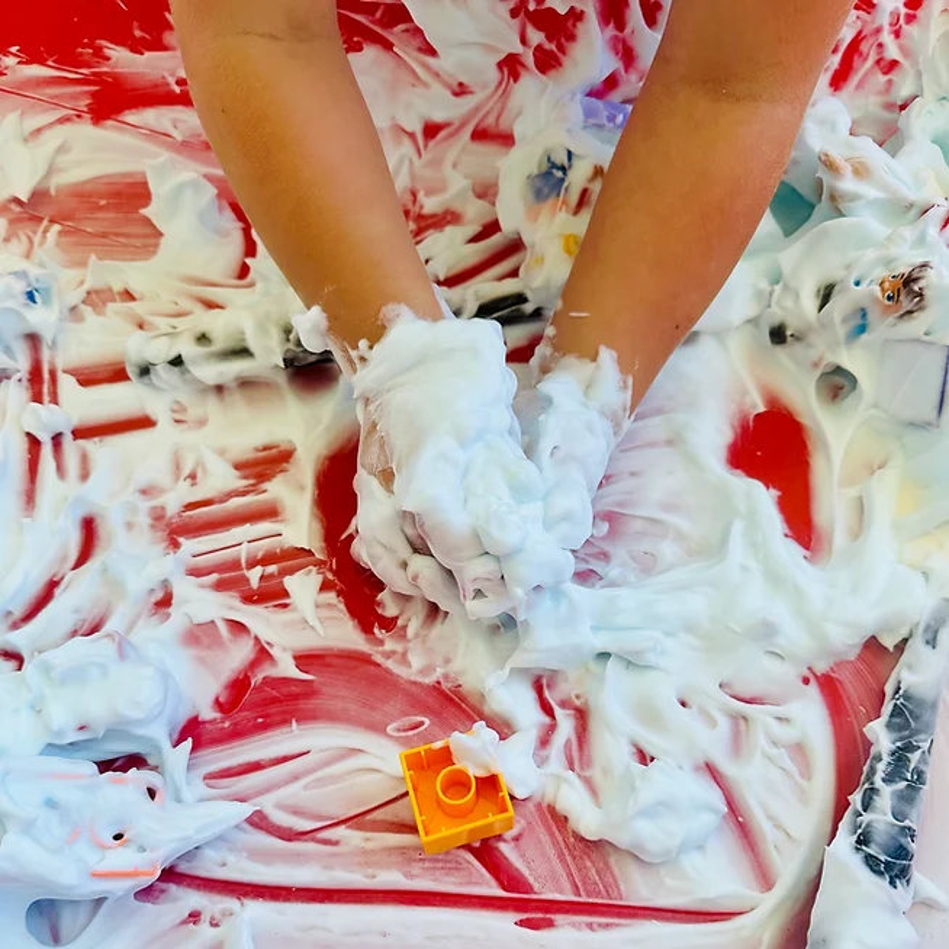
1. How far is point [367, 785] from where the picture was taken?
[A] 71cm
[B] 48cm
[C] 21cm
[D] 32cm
B
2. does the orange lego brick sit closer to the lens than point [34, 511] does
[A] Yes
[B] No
A
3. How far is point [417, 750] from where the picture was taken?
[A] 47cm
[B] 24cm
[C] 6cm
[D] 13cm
A
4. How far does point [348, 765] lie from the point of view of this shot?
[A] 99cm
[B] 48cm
B
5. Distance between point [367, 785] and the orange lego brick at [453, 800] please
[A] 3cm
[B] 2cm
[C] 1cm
A
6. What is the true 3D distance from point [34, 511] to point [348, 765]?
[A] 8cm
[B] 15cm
B
